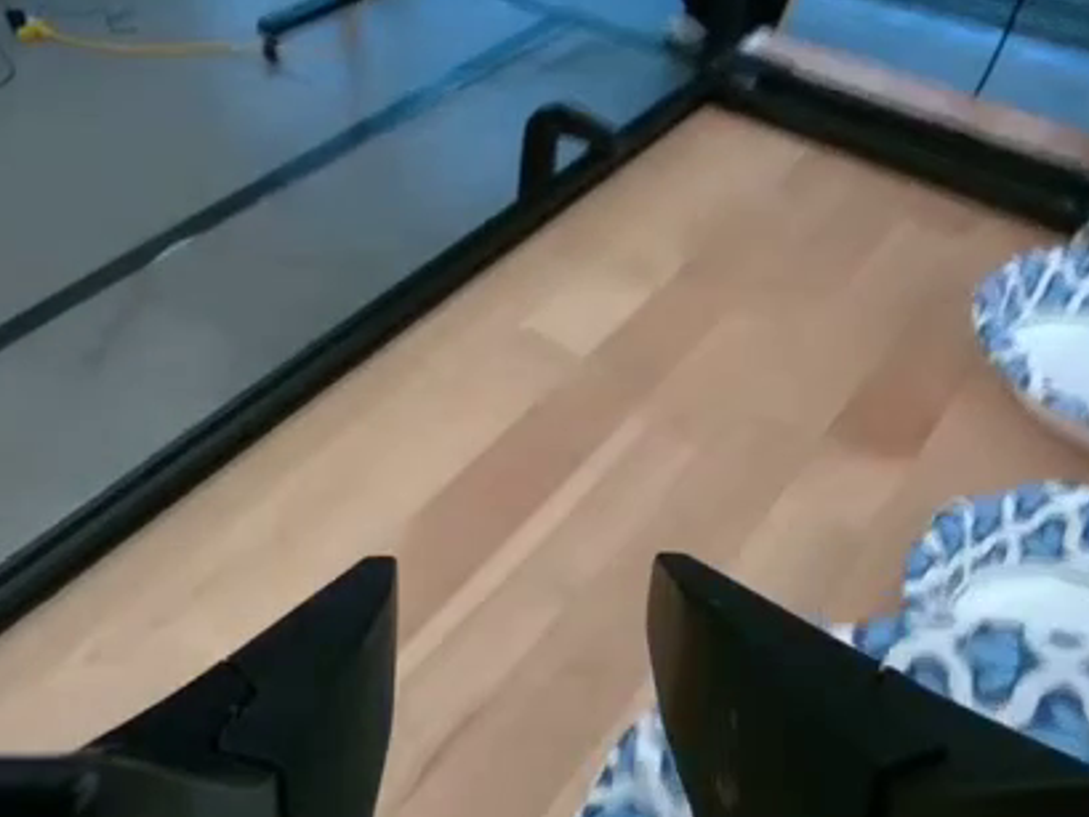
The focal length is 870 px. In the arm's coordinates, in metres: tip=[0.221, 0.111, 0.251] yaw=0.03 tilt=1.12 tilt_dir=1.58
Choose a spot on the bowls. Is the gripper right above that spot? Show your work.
Bowls: pixel (1082, 602)
Going straight down, the gripper lands: below the picture
Gap right in the picture ≈ 0.299 m
Gap up in the picture ≈ 0.168 m
Picture right, in the arm's axes = (cos(yaw), sin(yaw)) = (cos(0.03), sin(0.03)) = (1.000, 0.030)
Picture up, in the arm's axes = (-sin(yaw), cos(yaw)) = (-0.030, 1.000)
Move = gap right · picture right + gap up · picture up = 0.299 · (1.000, 0.030) + 0.168 · (-0.030, 1.000) = (0.294, 0.177) m
New position = tip + move = (0.221, 0.111) + (0.294, 0.177) = (0.515, 0.288) m
Distance to move = √(0.294² + 0.177²) = 0.343 m
Lined up (within 0.02 m)? 0.343 ≥ 0.02, so no
